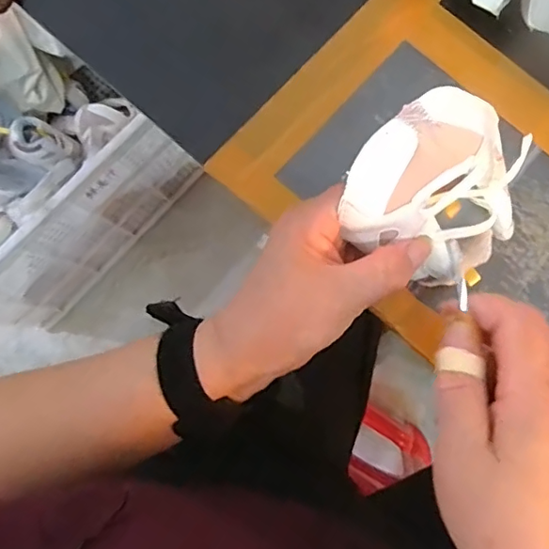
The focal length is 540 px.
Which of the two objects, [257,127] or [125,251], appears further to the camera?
[125,251]

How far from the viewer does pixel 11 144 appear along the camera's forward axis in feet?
3.371

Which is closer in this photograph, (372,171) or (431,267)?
(372,171)

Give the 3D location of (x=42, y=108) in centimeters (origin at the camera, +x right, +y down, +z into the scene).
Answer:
(-42.4, -31.9, 108.8)

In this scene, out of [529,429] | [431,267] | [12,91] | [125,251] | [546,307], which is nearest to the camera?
[529,429]

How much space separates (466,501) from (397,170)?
0.504ft

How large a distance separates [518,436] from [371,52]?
0.930 feet

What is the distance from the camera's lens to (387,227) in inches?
11.54

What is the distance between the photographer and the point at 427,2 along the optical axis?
382mm

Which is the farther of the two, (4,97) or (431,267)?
(4,97)

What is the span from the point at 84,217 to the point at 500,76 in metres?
0.775

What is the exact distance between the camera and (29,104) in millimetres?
1062

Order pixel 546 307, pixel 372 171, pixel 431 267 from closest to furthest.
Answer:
pixel 372 171 < pixel 431 267 < pixel 546 307

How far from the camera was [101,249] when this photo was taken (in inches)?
43.06

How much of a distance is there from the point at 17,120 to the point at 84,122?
0.104 meters

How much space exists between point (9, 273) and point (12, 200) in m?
0.135

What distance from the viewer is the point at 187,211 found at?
3.822 feet

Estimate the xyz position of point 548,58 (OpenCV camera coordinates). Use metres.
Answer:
(0.262, -0.206, 0.463)

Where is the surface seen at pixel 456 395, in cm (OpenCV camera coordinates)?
(8.4, 5.5, 24.8)

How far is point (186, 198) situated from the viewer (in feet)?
3.819

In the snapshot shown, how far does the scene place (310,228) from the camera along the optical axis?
0.295 meters

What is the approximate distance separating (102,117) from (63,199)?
245 millimetres

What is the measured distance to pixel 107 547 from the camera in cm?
26.2
